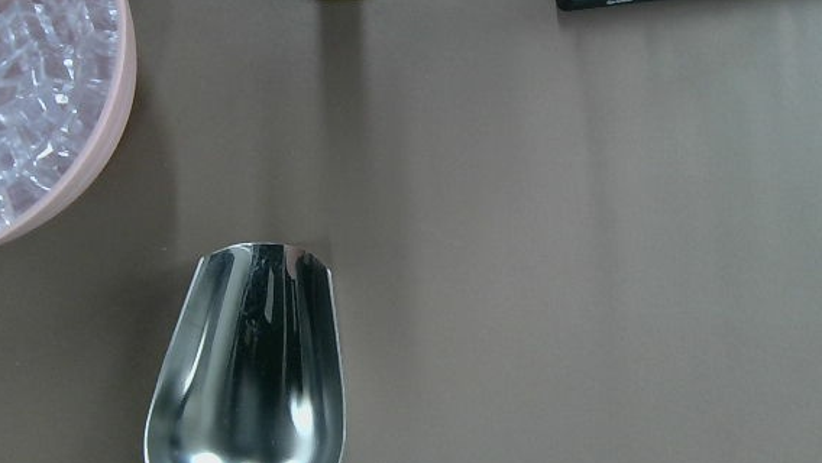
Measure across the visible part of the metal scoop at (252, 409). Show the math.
Physical size ≈ 9.7 cm
Edge pixels: (149, 409), (345, 409)
Size in pixels = 345 − 149 = 196 px
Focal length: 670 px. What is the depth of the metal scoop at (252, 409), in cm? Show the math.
Distance = focal length × physical size / size in pixels = 670 × 9.7 / 196 = 33.2 cm
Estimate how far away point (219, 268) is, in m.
0.350
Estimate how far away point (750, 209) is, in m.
0.386
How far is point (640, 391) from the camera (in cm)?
37.5
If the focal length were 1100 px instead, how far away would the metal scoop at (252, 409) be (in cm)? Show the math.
Distance = focal length × physical size / size in pixels = 1100 × 9.7 / 196 = 54.4 cm
